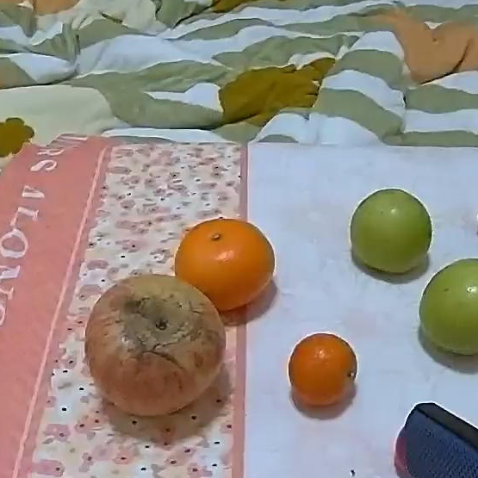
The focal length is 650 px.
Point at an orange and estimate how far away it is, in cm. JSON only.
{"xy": [223, 258], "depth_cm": 36.7}
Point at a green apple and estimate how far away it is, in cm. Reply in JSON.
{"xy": [391, 227], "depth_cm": 38.4}
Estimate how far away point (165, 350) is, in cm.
30.1
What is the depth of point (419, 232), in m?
0.385
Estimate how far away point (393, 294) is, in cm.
39.2
